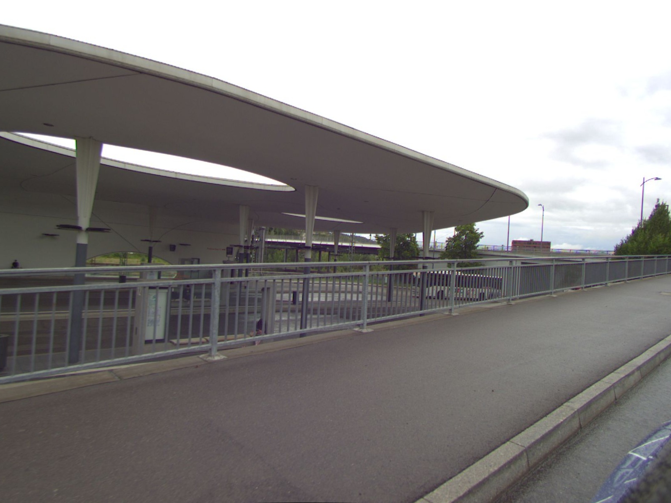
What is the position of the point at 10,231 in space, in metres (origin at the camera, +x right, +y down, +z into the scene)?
(-28.85, -1.70, 35.07)

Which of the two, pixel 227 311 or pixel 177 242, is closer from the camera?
pixel 227 311

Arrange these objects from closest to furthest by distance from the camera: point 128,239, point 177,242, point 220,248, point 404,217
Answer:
point 404,217
point 128,239
point 177,242
point 220,248

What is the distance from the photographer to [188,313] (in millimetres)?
23369

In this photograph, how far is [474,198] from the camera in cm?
2207

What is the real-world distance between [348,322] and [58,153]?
56.7 ft

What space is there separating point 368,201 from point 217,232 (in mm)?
30116

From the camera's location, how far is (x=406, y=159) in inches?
622

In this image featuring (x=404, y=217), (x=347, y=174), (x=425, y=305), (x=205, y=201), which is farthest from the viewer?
(x=404, y=217)

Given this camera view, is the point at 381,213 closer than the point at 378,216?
Yes

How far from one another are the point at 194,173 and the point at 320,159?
11411mm

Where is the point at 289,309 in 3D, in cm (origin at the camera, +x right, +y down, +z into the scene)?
(-315, 383, 2830)

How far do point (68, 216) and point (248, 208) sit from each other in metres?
20.1

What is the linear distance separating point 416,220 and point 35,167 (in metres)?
24.4

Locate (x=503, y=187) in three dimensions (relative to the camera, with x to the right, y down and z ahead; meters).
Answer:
(8.04, -3.00, 20.60)

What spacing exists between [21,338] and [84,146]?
8004 millimetres

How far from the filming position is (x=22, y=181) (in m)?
23.2

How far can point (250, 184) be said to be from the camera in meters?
24.5

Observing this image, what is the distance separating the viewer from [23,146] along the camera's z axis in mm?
16608

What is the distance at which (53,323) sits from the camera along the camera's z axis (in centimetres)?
1787

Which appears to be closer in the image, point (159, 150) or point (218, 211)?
point (159, 150)

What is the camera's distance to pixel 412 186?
745 inches

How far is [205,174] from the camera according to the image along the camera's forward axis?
23.7m
